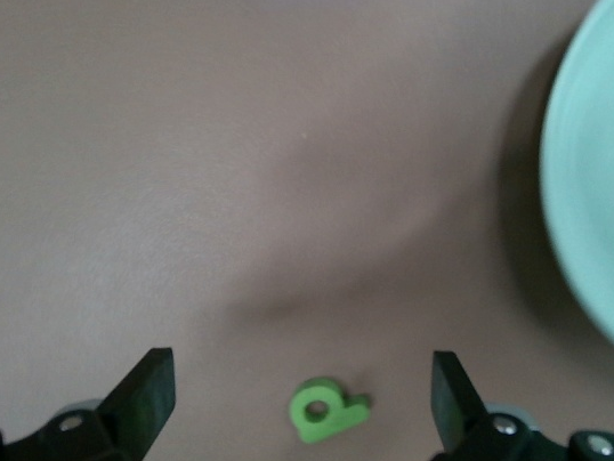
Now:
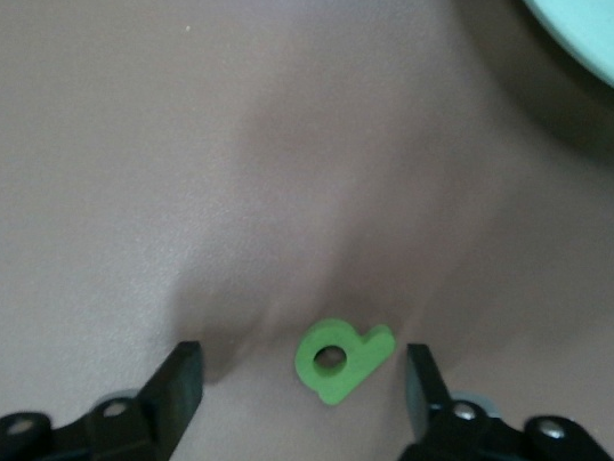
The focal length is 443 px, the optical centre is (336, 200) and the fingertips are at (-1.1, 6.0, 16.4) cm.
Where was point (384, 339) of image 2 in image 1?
[361, 409]
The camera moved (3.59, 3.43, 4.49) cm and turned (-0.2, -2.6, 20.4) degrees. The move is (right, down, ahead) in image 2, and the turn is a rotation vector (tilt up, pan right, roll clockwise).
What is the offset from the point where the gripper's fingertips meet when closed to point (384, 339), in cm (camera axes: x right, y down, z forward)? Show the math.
In image 1: (361, 409)
Lens distortion: small
Corrected for the turn = (361, 409) rotated by (0.2, 2.6, -20.4) degrees = (452, 383)
Shift in x = 452 - 384 = 68 px
Pixels from centre = 452 - 336 = 116 px
Depth = (focal length × move right - pixels from centre × move ahead) / shift = (443 × 3.59 - 116 × 4.49) / 68 = (1590.37 - 520.84) / 68 = 1069.53 / 68 = 15.7 cm
Right of the camera = (x - centre x) × depth / focal length = (384 - 336) × 15.7 / 443 = 1.7 cm
Down from the camera = (y - centre y) × depth / focal length = (339 - 200) × 15.7 / 443 = 4.9 cm
From the fingertips = (right, down, depth) - fingertips = (1.7, 4.9, 15.7) - (-1.1, 6.0, 16.4) = (2.8, -1.1, -0.7) cm
Would closing now pinch that exact spot? maybe
